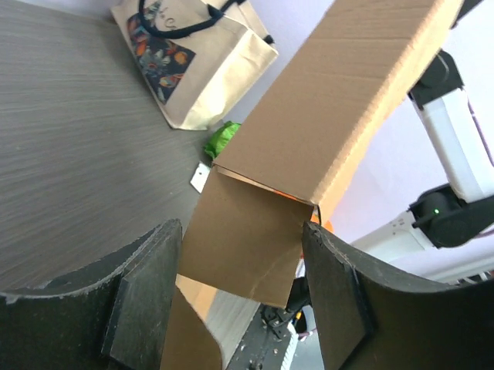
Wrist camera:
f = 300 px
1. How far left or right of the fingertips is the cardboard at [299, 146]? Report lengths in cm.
Looks like 3.0 cm to the right.
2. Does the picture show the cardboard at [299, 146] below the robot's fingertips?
No.
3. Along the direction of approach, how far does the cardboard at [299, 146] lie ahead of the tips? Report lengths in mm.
Something like 32 mm.
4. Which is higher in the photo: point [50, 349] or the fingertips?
The fingertips are higher in the photo.
